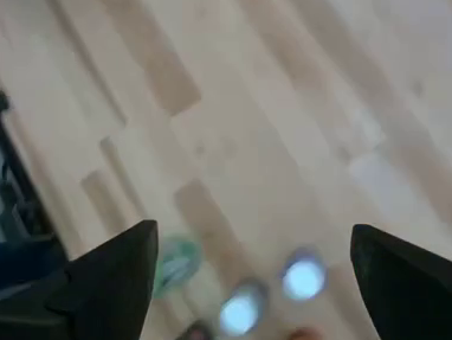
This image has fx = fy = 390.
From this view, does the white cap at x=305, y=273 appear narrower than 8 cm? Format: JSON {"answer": true}
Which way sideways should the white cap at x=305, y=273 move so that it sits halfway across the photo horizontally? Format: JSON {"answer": "left"}
